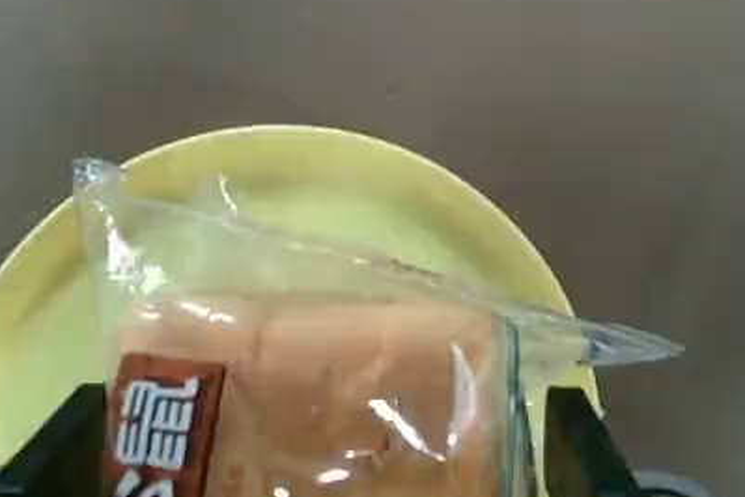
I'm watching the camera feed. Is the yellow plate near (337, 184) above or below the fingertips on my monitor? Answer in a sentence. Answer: The yellow plate near (337, 184) appears above the fingertips in the picture.
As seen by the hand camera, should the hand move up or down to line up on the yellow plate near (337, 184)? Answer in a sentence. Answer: That's a move up.
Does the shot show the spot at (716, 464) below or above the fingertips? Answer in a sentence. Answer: The spot at (716, 464) appears below the fingertips in the shot.
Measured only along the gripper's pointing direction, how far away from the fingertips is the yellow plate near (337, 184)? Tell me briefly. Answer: About 0.066 meters.
